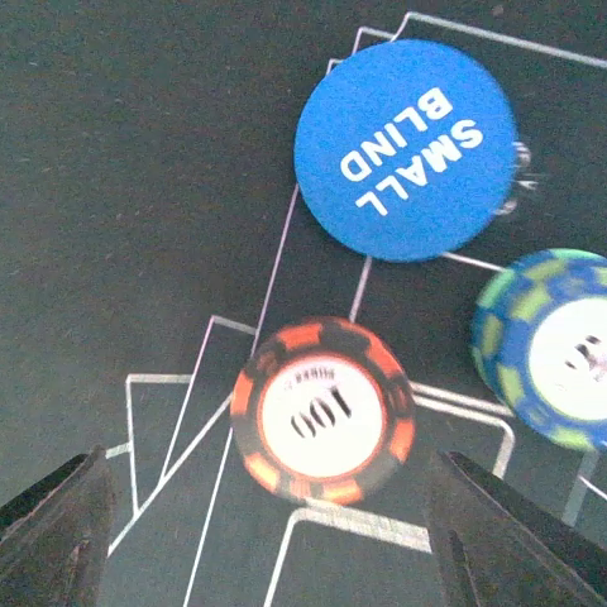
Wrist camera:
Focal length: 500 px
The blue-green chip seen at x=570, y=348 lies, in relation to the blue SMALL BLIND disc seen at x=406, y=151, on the right side of it in the image.
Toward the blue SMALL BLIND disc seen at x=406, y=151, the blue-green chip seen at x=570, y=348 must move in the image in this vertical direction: up.
